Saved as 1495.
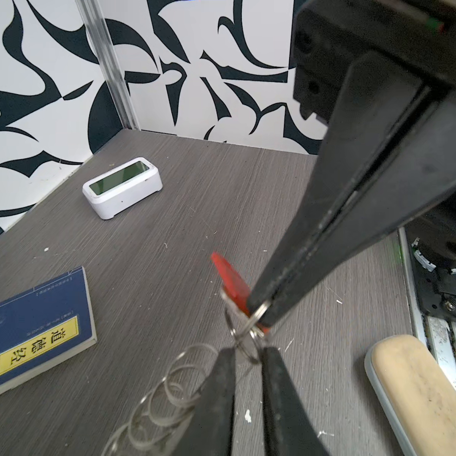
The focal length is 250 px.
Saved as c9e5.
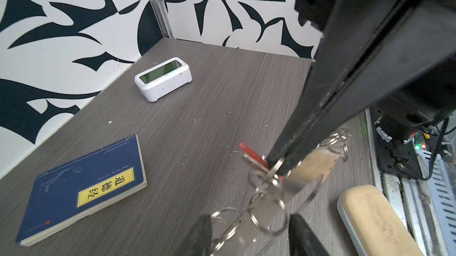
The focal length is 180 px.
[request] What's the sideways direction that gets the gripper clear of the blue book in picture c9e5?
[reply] right
